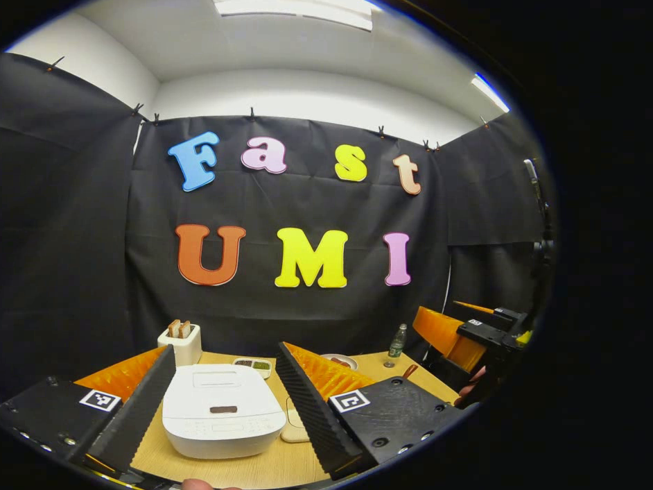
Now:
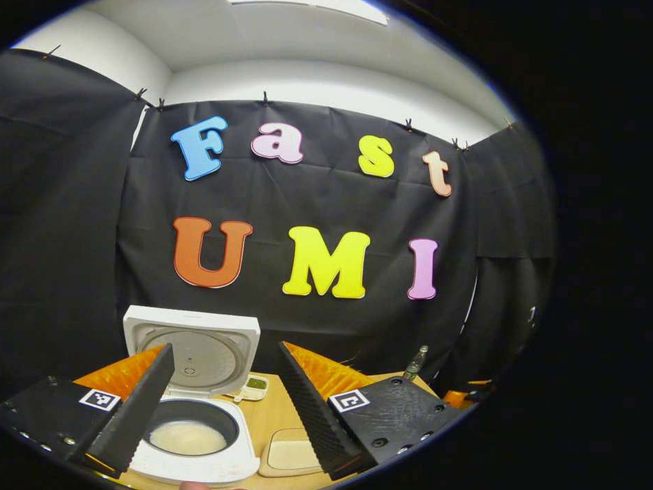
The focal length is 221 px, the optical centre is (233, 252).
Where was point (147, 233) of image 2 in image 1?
[152, 239]
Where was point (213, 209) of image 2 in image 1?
[209, 216]
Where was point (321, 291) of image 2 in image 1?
[308, 283]
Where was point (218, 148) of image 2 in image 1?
[212, 162]
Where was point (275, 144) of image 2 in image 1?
[262, 157]
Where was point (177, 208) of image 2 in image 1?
[178, 216]
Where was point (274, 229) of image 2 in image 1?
[264, 231]
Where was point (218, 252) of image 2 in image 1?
[216, 254]
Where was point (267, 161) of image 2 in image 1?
[255, 172]
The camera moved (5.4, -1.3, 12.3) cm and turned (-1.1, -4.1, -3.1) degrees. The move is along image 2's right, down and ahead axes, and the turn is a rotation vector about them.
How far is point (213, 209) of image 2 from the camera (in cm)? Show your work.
Same point in image 1: (209, 216)
Lens distortion: too large to triangulate
Depth by eye ≈ 81.6 cm
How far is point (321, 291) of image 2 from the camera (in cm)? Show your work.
Same point in image 1: (308, 283)
Lens distortion: too large to triangulate
Depth by eye ≈ 76.6 cm
